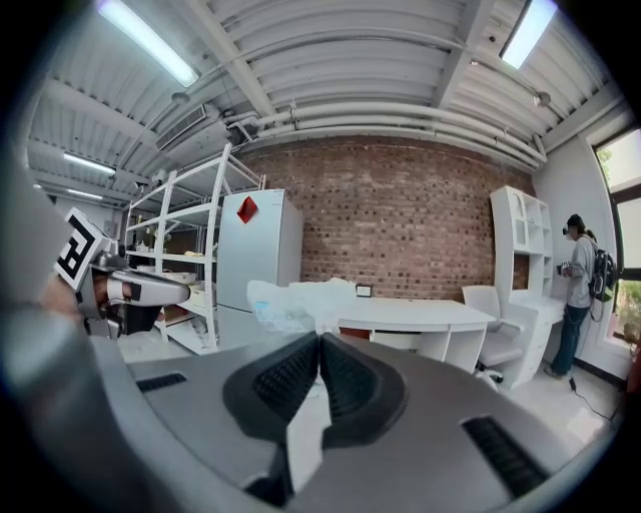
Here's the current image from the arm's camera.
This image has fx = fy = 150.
Does the point at (268, 165) fall at a range of less than 2 ft from the camera? (yes/no)
Answer:
no
distance from camera to the point at (332, 274) in feet? Round it.
Answer:
5 ft
In three-dimensional space, how far apart are the point at (312, 315) and the point at (451, 169) in feet? Round it.
Answer:
7 ft
Tell me the distance from the viewpoint to the point at (451, 169). [feet] Round it.
Answer:
4 ft
Compute the norm of the vector from the point at (397, 355) to the point at (363, 183). [feet] Round it.
Answer:
5 ft
So how much further back is the point at (205, 172) than the point at (312, 315), then in feet? Round it.
Answer:
3 ft
Is the gap between the camera and the point at (397, 355) smaller than 0.09 ft? (yes/no)
Answer:
no
